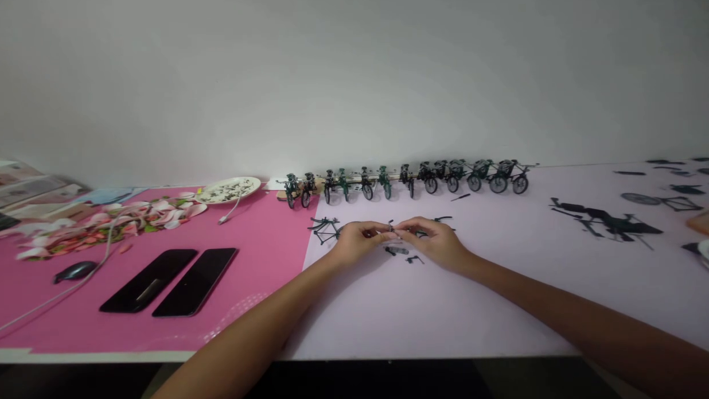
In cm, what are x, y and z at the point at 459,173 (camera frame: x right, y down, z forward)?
(35.3, -11.5, 61.3)

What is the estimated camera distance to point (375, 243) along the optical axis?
0.335 m

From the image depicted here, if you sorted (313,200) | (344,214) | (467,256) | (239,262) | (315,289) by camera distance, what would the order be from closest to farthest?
(315,289)
(467,256)
(239,262)
(344,214)
(313,200)

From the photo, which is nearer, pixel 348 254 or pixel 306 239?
pixel 348 254

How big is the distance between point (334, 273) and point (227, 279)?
0.233 m

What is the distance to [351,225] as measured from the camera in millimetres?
343

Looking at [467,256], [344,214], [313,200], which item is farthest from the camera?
[313,200]

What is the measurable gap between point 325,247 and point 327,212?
14.9 centimetres

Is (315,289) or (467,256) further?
(467,256)

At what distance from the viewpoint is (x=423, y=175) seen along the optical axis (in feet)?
2.048

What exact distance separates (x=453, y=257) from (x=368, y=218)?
0.757 ft

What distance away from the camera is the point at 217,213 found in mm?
563

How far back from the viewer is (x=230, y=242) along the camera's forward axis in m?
0.443

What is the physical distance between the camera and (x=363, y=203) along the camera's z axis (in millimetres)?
552

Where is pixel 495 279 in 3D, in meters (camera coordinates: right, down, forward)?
(0.228, 0.172, 0.298)

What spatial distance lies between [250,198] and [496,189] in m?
0.805

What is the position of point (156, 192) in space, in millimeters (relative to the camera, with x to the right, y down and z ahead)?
(-823, -41, 734)

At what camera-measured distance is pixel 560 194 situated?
547 millimetres

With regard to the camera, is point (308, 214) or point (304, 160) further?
point (304, 160)

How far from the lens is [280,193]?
644 mm

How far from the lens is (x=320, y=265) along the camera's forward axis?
0.979 feet

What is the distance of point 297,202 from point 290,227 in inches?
5.15

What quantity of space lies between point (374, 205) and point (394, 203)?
58 mm
